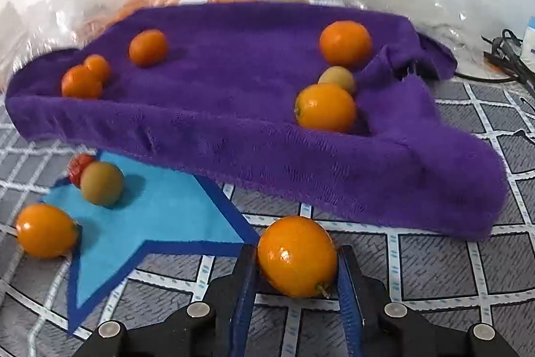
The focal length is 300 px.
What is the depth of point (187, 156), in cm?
15.4
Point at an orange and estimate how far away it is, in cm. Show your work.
Position in the image: (297, 253)
Edges: (297, 215), (297, 297)
Apparent span = 297 - 215 = 82 px
Actual span: about 3.1 cm
Distance = focal length * actual span / apparent span = 300 * 3.1 / 82 = 11.3 cm
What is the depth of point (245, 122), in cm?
13.5
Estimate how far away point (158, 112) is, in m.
0.145
